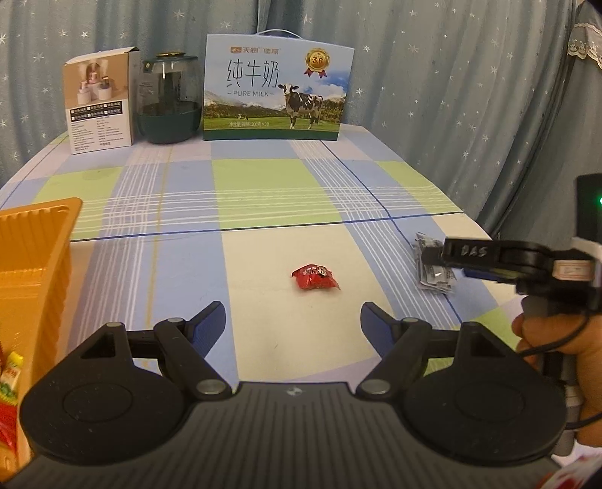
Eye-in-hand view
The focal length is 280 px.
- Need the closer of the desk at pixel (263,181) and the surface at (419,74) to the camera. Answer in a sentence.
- The desk at pixel (263,181) is nearer the lens.
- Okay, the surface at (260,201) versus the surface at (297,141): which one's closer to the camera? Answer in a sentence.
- I'd say the surface at (260,201).
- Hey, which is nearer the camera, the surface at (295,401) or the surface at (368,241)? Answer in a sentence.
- It's the surface at (295,401).
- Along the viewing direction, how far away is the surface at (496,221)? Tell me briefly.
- About 115.2 cm.
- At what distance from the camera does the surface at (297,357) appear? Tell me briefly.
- Approximately 20.4 cm.
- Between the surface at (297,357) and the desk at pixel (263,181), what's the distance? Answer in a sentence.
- That's roughly 26.2 cm.
